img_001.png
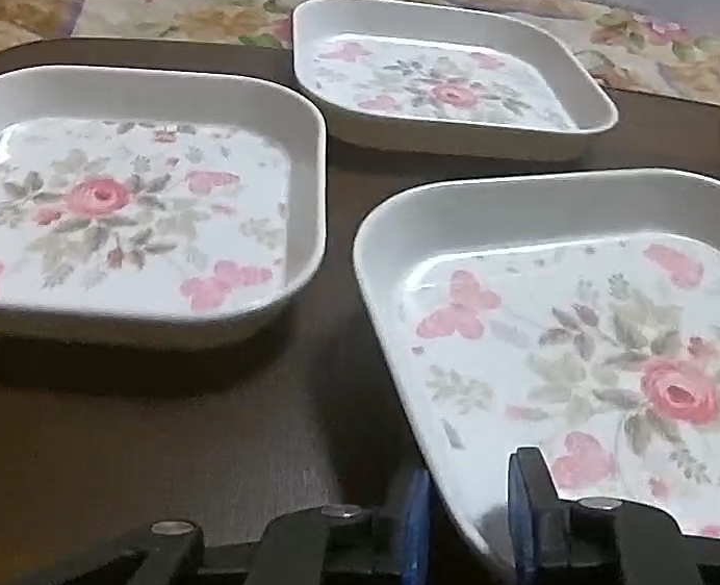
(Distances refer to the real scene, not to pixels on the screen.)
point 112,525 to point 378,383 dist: 8.2 centimeters.
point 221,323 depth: 20.3 centimeters.
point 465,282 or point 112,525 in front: Point 112,525.
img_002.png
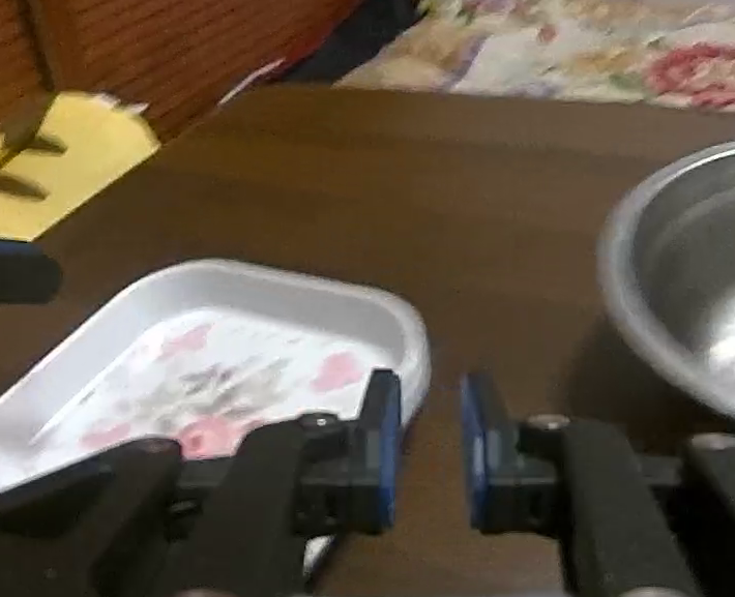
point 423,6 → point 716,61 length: 53.6 centimeters.
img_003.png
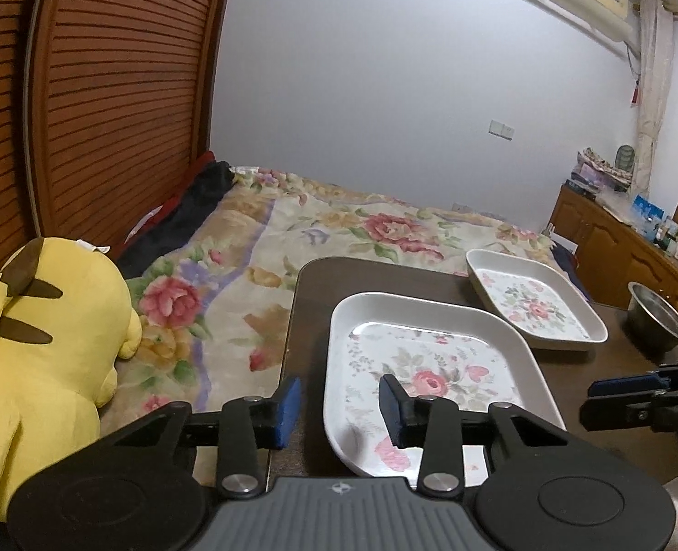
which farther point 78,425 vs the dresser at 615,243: The dresser at 615,243.
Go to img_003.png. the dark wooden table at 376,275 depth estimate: 30.6 centimeters.
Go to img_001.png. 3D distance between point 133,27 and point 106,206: 86.1 centimeters.
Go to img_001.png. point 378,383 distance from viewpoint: 21.2 centimeters.
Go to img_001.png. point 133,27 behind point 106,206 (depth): 75.6 centimeters.
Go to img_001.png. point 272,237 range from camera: 25.7 centimeters.
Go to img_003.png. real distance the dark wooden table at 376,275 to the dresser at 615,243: 176.7 centimeters.
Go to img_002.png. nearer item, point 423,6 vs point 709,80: Point 709,80.
